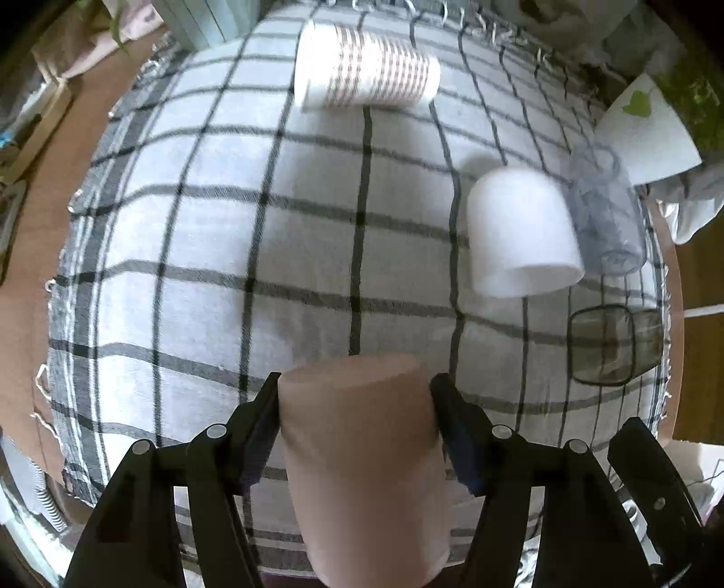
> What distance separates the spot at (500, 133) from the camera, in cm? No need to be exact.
Roughly 19 centimetres from the viewpoint.
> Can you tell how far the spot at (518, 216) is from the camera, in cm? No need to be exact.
11 centimetres from the camera.
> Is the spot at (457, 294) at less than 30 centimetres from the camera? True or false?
true
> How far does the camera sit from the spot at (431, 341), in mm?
157 millimetres from the camera.
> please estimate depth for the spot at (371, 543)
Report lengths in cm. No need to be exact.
Maybe 8 centimetres.
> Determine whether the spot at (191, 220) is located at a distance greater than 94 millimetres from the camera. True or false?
true
